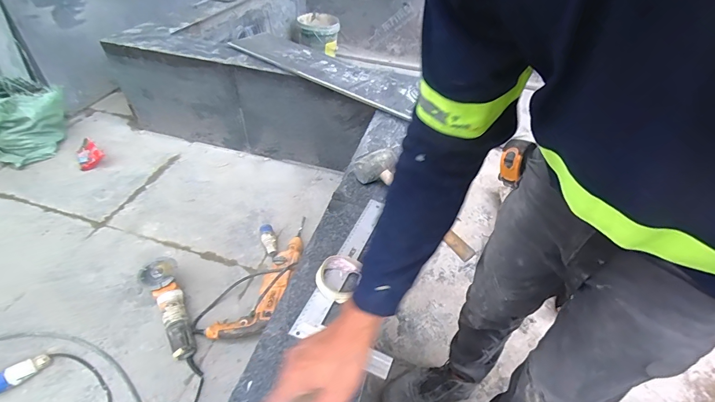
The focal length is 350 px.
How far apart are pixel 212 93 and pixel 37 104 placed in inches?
29.84

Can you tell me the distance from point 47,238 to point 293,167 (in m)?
0.90

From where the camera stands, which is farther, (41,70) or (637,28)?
(41,70)

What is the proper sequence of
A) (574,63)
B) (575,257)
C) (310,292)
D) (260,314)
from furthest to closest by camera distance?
(260,314) → (310,292) → (575,257) → (574,63)

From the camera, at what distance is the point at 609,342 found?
1.587ft

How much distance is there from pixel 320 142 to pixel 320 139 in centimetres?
1.8

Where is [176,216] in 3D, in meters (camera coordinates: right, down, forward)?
(-0.677, 0.058, 1.316)

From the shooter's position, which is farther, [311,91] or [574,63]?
[311,91]

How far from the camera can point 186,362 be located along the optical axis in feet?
3.06

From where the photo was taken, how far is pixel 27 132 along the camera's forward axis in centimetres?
150.9

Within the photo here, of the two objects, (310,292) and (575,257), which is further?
(310,292)

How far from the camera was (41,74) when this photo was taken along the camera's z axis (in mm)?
1636

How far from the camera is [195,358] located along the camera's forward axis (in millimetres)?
944

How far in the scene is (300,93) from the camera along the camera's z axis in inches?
50.81

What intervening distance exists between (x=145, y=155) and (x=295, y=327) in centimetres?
140.6

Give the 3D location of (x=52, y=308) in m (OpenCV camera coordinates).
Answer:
(-0.902, 0.319, 1.040)

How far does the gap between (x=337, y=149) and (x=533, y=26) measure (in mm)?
1288

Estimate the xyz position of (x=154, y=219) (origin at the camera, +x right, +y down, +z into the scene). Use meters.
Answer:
(-0.749, 0.069, 1.302)

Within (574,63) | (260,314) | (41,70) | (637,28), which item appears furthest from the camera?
(41,70)

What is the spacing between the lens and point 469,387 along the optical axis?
0.96 m

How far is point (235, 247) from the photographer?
1.23m

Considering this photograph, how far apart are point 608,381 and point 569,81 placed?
49.6 centimetres

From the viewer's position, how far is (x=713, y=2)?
5.58 inches
